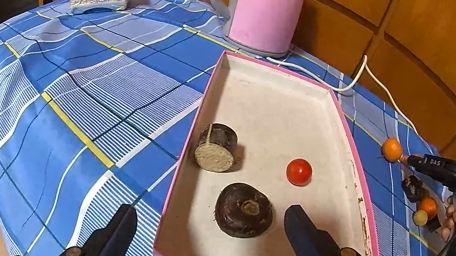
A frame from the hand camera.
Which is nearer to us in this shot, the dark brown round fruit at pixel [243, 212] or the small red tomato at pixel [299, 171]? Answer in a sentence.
Looking at the dark brown round fruit at pixel [243, 212] and the small red tomato at pixel [299, 171], the camera sits closer to the dark brown round fruit.
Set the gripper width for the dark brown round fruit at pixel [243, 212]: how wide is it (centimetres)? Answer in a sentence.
From the image, the width of the dark brown round fruit at pixel [243, 212] is estimated at 4.5 cm.
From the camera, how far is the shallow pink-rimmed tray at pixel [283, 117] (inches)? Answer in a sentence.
From the lens, the shallow pink-rimmed tray at pixel [283, 117] is about 11.3 in away.
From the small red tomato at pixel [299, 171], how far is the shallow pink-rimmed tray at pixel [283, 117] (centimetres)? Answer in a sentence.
As the crow flies, the small red tomato at pixel [299, 171] to the shallow pink-rimmed tray at pixel [283, 117] is 10.8 cm.
